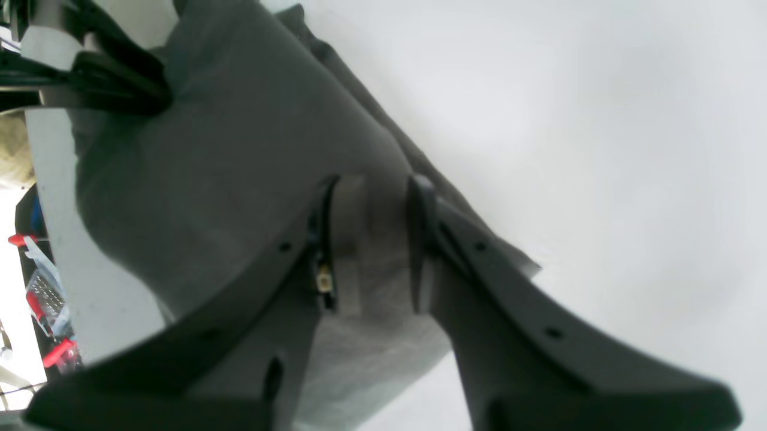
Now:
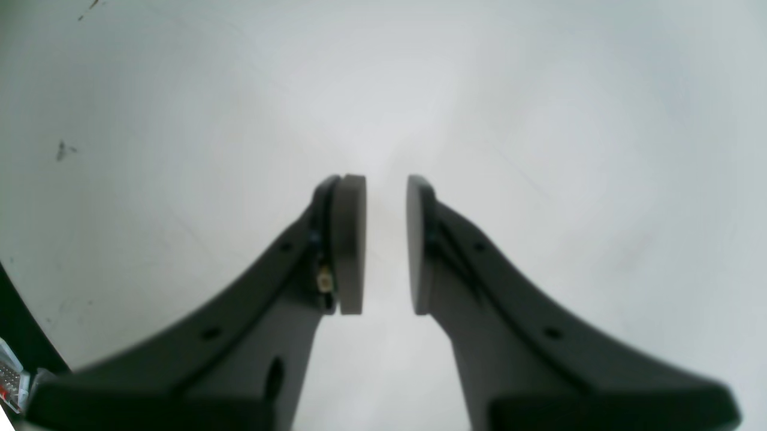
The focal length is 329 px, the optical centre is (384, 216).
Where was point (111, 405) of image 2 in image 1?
on the gripper
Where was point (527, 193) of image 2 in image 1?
hidden
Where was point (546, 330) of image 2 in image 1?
on the gripper
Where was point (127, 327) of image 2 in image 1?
hidden
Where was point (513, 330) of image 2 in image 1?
on the gripper
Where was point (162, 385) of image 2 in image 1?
on the gripper
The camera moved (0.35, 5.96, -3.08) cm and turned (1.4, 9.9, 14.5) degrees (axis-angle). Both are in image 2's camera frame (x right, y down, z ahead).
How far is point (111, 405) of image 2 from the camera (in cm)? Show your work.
Same point in image 1: it moves with the camera, so can't triangulate
Depth ≈ 3.9 cm
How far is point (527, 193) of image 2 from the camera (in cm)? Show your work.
Same point in image 1: hidden, so can't triangulate
Depth ≈ 20.0 cm
